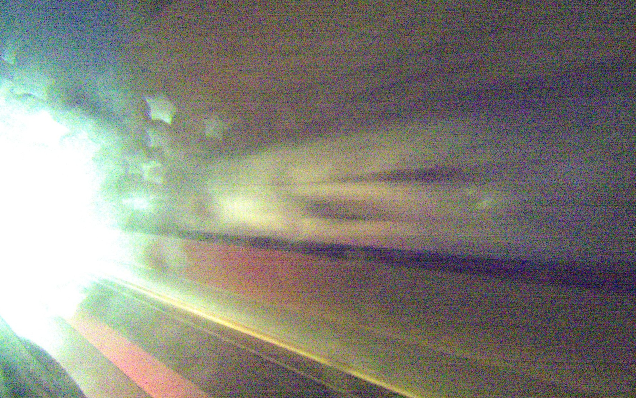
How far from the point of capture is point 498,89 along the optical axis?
109 inches

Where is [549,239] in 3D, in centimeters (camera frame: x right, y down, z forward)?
(181, 31, 263)

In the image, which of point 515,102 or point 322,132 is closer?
point 515,102

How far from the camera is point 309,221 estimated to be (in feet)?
13.9

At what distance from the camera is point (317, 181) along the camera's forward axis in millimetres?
4115

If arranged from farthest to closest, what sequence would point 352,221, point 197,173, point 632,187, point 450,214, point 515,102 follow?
point 197,173 → point 352,221 → point 450,214 → point 515,102 → point 632,187

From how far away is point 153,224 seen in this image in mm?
7073

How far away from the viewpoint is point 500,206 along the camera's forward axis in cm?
285

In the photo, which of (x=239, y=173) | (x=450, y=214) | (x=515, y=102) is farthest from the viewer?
(x=239, y=173)

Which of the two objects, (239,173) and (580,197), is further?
(239,173)

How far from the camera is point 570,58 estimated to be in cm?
250

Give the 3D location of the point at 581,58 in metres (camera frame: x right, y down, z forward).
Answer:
(1.91, -0.99, 2.45)

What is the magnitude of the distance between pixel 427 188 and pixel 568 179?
109 centimetres

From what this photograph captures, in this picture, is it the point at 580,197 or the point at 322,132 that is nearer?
the point at 580,197

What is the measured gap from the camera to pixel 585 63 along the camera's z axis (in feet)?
8.06

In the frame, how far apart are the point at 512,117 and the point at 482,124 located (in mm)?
225

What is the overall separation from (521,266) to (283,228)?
2.78 metres

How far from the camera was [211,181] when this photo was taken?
44528 mm

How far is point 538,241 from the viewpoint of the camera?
2710mm

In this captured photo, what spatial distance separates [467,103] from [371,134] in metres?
0.99

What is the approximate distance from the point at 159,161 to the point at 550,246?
6.61 metres

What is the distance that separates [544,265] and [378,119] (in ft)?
6.40

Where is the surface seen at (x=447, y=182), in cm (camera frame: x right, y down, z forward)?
(119, -15, 308)
